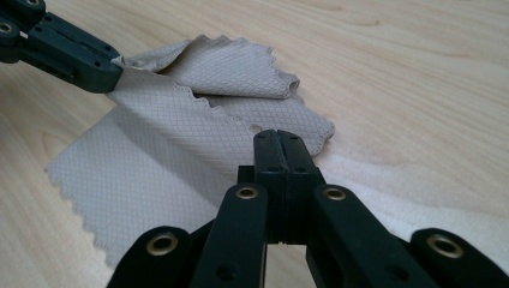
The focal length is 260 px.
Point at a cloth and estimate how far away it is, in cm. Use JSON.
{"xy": [143, 173], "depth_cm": 16.2}
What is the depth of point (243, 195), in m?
0.072
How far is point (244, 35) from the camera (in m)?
0.211
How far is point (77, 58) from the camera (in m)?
0.127
